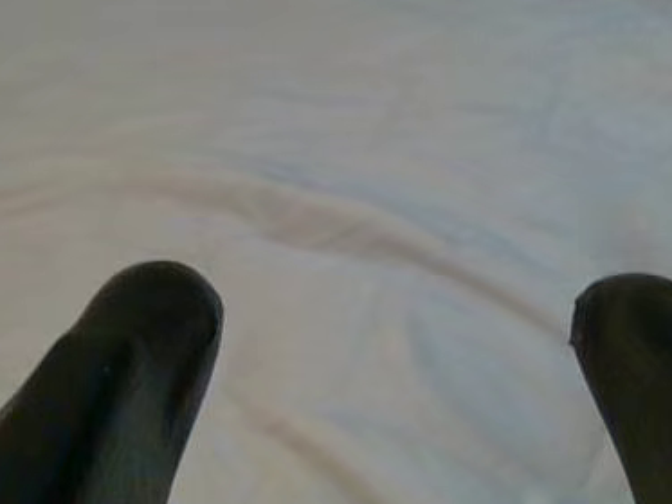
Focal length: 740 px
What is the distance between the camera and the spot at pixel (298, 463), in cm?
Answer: It's 32 centimeters away.
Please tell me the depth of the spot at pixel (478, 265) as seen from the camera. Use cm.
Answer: About 38 centimeters from the camera.
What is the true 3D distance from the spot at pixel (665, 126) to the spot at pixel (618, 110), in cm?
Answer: About 3 centimeters, straight-line.
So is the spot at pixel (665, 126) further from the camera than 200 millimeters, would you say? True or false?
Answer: True
